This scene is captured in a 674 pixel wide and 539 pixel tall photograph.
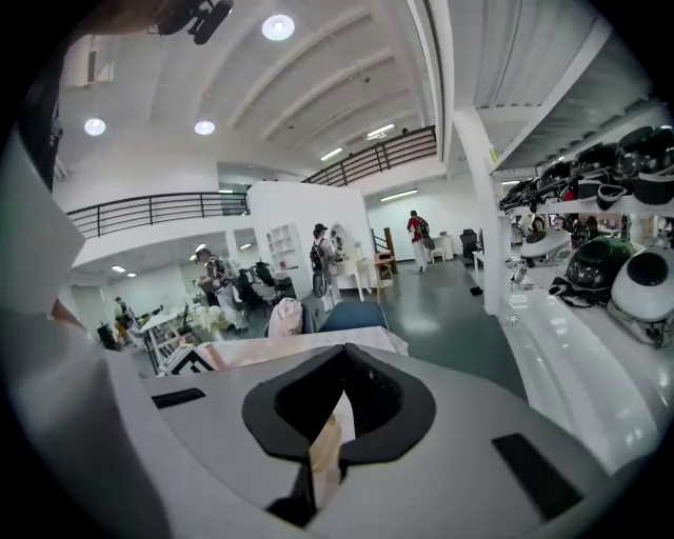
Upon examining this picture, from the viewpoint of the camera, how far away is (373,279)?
309.2 cm

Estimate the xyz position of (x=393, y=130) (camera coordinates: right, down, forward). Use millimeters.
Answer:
(2213, -6040, 5475)

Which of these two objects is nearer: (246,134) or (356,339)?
(356,339)

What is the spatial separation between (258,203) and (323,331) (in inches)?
196.61

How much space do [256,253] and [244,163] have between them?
3557 millimetres

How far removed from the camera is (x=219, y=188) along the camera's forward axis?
4.722m

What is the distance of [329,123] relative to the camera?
5.211 m

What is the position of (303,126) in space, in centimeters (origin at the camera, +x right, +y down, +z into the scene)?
(-159.5, -580.7, 516.0)

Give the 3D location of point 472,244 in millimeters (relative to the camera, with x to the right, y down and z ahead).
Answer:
(3615, -649, 3691)

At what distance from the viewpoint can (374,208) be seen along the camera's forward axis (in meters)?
5.295

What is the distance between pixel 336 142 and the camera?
6.537m

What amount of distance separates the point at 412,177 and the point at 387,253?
2.609 metres

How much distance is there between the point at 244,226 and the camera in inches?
185.12

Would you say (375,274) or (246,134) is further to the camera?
(246,134)

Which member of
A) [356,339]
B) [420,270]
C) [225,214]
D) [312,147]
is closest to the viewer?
[356,339]

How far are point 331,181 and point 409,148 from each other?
2.587m

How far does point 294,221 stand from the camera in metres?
3.816

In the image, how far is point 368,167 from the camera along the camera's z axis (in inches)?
164.54

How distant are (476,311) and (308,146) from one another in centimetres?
869.2

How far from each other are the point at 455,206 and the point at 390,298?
12.302 ft

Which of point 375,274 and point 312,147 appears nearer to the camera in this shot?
point 375,274

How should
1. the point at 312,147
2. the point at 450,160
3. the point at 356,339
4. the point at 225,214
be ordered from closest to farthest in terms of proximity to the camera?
the point at 356,339 < the point at 450,160 < the point at 225,214 < the point at 312,147

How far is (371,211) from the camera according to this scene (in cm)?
536.6
